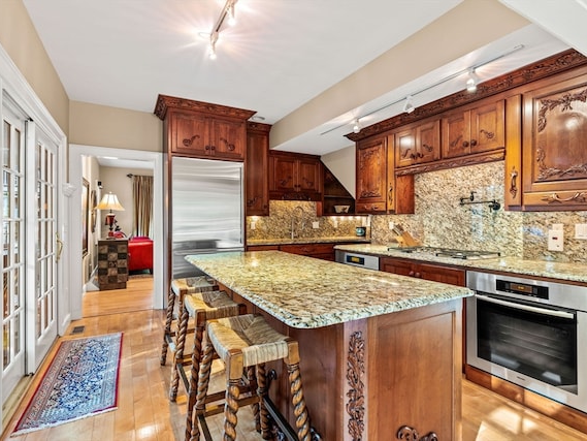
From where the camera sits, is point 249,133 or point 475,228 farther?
point 249,133

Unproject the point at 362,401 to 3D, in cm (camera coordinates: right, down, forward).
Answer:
(27, 71, 128)

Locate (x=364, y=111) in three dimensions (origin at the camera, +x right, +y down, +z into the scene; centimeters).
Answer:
(71, -109, 322)

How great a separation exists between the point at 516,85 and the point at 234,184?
10.4 feet

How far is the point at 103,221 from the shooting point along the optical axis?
349 inches

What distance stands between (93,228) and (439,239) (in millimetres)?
7317

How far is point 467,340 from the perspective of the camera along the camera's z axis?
2419mm

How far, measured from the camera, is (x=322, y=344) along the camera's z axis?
1.40m

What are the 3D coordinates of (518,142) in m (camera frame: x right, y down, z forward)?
(1.70, -0.59, 2.40)

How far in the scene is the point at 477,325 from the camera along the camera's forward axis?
2.36 metres

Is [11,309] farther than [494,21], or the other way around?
[11,309]

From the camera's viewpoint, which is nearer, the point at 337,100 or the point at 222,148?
the point at 337,100

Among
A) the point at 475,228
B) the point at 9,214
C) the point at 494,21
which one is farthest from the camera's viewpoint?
the point at 475,228

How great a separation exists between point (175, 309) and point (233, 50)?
10.6 ft

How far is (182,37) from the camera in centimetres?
258

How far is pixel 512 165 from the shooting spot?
8.08 ft

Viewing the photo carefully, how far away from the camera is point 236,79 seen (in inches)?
130

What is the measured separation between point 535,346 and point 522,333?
0.33ft

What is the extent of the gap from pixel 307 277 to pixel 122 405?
1570 millimetres

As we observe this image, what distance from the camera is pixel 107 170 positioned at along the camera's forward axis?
29.3 feet

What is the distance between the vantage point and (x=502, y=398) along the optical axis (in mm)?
2187

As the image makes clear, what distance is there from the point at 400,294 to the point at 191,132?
350 centimetres

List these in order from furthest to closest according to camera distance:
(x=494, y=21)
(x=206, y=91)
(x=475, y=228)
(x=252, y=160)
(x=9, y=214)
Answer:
(x=252, y=160), (x=206, y=91), (x=475, y=228), (x=9, y=214), (x=494, y=21)
